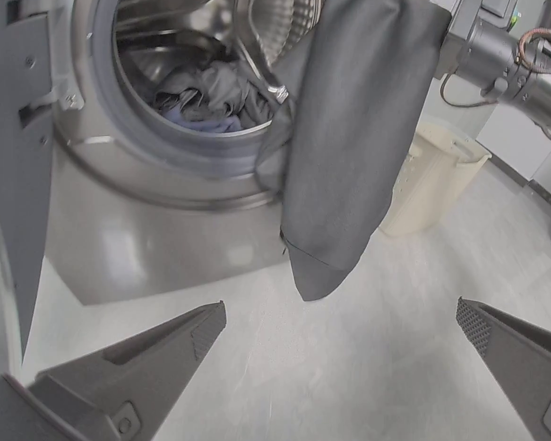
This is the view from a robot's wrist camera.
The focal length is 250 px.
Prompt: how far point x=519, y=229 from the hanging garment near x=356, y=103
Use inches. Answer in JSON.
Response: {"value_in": 62.9}

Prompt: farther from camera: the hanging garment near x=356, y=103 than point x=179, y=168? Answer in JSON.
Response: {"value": false}

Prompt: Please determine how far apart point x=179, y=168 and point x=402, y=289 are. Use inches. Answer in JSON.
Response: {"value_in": 24.8}

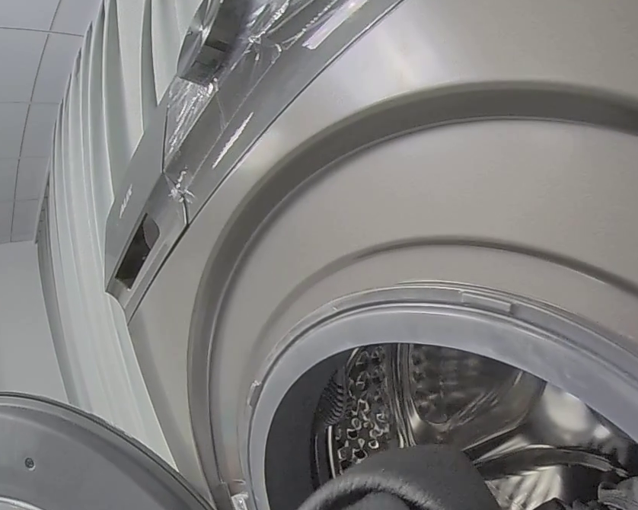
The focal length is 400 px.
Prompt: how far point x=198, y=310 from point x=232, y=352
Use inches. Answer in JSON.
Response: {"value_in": 1.6}

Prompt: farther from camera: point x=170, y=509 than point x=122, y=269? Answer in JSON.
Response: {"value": false}

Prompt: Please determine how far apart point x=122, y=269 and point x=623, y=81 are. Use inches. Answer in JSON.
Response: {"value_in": 15.9}

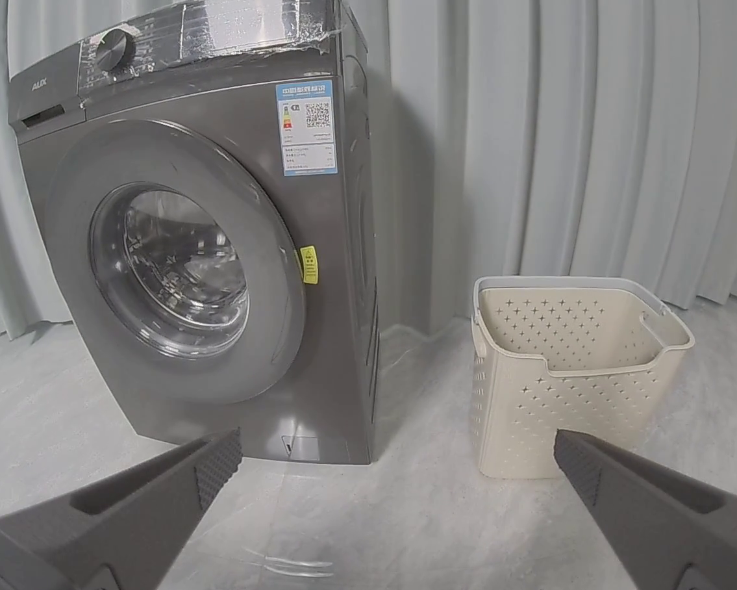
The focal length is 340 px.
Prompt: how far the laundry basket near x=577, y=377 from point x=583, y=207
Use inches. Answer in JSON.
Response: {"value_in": 26.3}

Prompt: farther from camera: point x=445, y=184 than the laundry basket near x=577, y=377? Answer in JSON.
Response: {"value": true}

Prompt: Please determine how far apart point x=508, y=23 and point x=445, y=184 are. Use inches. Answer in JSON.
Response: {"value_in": 18.7}

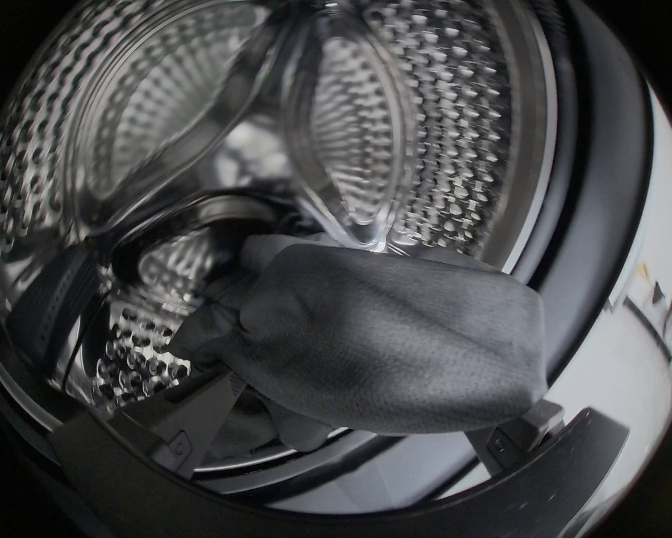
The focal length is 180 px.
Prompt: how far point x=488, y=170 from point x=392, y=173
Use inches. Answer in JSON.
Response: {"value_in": 6.7}

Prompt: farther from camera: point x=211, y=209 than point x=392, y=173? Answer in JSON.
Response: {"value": false}

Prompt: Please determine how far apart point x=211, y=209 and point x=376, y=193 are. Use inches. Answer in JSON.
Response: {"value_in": 10.5}

